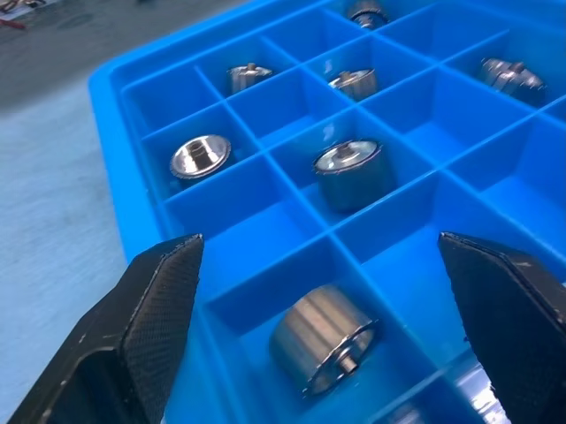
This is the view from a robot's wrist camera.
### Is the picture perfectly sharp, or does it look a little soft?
A little soft.

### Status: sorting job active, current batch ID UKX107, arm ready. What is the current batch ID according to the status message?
The current batch ID is UKX107.

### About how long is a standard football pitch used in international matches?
An international football pitch is about 100 to 110 metres long.

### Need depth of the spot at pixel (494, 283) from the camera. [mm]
75mm

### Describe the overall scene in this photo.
A blue tray divided into compartments sits on a grey surface, with shiny metal cylindrical parts in several of its sections. Two dark gripper fingers reach in from the lower left and right edges of the view.

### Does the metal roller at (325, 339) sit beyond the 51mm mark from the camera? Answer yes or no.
Yes

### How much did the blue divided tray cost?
Can't tell from the photo.

